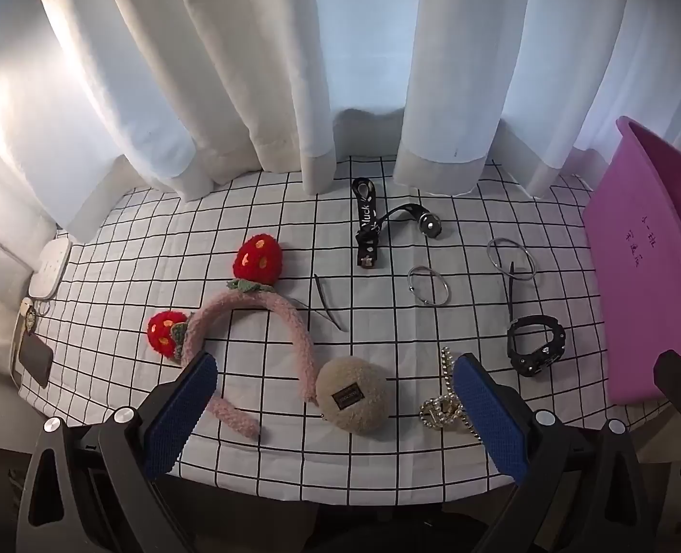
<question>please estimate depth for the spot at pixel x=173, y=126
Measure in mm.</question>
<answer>304 millimetres or so.</answer>
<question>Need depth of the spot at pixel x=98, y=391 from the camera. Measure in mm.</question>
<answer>288 millimetres from the camera.</answer>
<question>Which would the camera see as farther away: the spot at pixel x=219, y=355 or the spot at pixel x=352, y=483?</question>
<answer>The spot at pixel x=219, y=355 is further.</answer>
